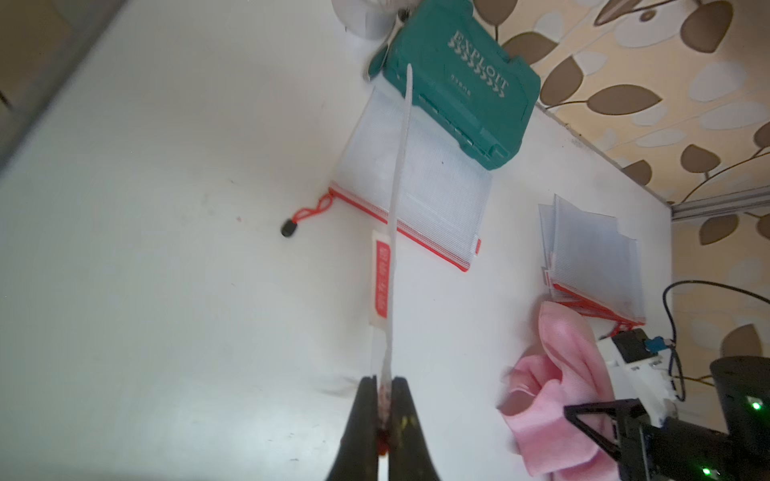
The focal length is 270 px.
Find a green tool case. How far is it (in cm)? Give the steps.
Position in the image: (477, 91)
Opposite edges: (407, 20), (524, 130)
Span in pixels = sqrt((524 - 407)**2 + (130 - 20)**2) = 161 px
Physical span ~ 23.7 cm
Depth = focal length * physical span / span in pixels = 270 * 23.7 / 161 = 39.7 cm
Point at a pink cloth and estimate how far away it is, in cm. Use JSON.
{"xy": [560, 378], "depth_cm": 39.4}
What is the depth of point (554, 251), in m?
0.490
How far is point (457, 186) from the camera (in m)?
0.431
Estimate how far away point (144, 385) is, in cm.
25.4
